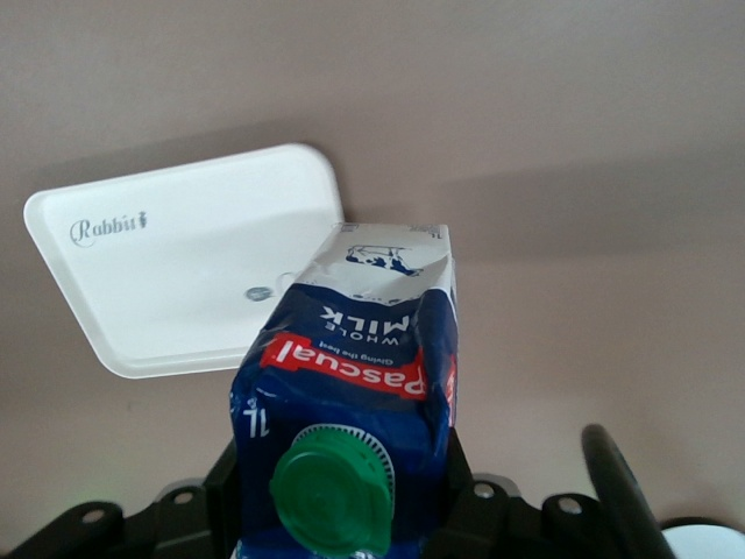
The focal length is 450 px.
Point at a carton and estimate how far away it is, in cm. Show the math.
Pixel: (361, 361)
Edges: (231, 391), (456, 391)
Size in pixels = 456 - 231 = 225 px
True size ~ 6.6 cm
Depth = focal length * true size / size in pixels = 450 * 6.6 / 225 = 13.2 cm
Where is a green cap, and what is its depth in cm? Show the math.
Pixel: (332, 489)
Edges: (270, 490), (391, 490)
Size in pixels = 391 - 270 = 121 px
True size ~ 3.2 cm
Depth = focal length * true size / size in pixels = 450 * 3.2 / 121 = 11.9 cm
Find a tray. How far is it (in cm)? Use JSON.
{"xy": [163, 280], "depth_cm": 45.7}
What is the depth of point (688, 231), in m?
0.401
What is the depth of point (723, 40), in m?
0.335
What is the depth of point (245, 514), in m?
0.129
